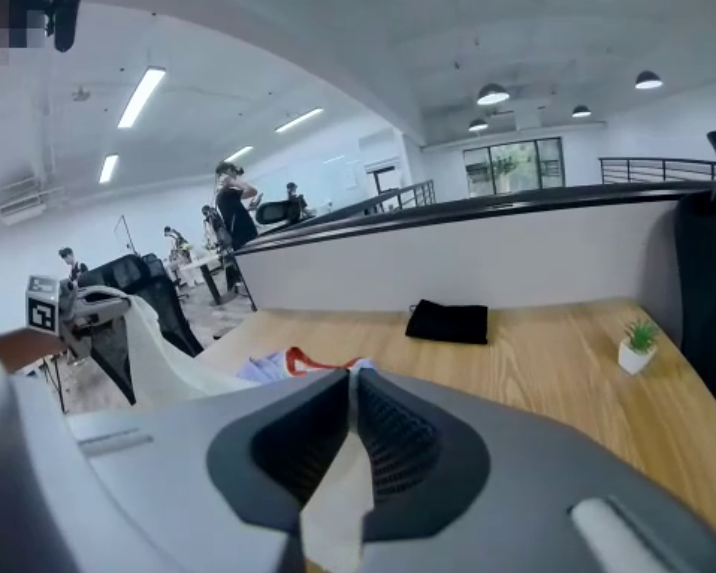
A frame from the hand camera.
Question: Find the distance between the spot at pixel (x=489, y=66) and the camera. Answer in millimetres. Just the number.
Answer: 2740

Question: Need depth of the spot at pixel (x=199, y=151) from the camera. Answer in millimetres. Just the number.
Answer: 4596

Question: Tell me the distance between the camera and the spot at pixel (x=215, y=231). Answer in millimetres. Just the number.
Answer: 1894

